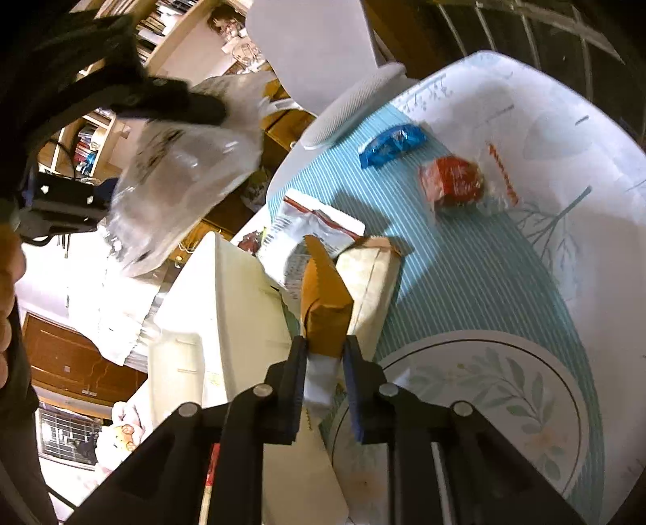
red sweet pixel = (454, 184)
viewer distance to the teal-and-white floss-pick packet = not found
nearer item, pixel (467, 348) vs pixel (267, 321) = pixel (467, 348)
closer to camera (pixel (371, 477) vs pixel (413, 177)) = pixel (371, 477)
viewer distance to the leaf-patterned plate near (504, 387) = 11 cm
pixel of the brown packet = (325, 306)
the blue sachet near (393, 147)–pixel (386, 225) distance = 9 cm
